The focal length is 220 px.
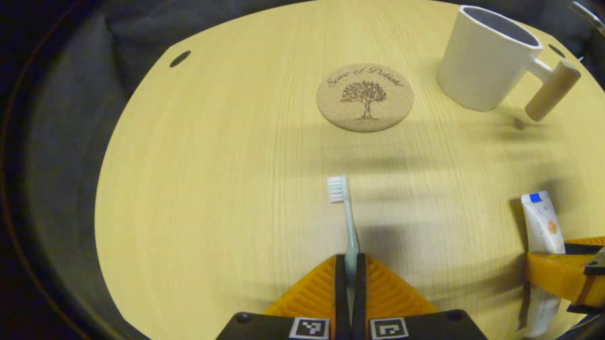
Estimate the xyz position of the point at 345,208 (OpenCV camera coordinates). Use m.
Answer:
(0.033, 0.034, 0.159)

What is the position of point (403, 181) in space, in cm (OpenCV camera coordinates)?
(7.9, 1.0, 15.5)

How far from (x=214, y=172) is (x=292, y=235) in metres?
0.105

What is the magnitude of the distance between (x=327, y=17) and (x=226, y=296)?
1.491 feet

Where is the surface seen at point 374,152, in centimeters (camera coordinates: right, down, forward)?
(6.0, -1.7, 17.0)

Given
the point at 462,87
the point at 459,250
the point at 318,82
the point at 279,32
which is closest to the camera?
the point at 459,250

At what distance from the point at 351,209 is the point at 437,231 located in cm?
7.2

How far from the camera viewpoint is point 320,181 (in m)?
0.173

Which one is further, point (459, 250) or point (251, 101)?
point (251, 101)

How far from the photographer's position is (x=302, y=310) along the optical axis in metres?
0.081

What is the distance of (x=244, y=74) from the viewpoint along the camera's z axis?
9.88 inches

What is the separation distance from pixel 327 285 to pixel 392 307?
1.60 inches

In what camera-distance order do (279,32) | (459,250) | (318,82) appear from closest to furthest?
(459,250)
(318,82)
(279,32)

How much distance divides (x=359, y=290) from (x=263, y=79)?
0.834 feet

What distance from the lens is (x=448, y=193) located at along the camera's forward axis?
0.460 feet

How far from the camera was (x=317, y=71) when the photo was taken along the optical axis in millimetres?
220

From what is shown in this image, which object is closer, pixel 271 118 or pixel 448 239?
pixel 448 239

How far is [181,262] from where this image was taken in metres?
0.179

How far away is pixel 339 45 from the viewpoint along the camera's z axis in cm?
23.3

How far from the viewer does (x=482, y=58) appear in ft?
0.328

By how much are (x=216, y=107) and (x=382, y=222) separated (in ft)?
0.763

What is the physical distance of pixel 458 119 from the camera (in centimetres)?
15.9

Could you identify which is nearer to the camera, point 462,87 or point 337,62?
point 462,87
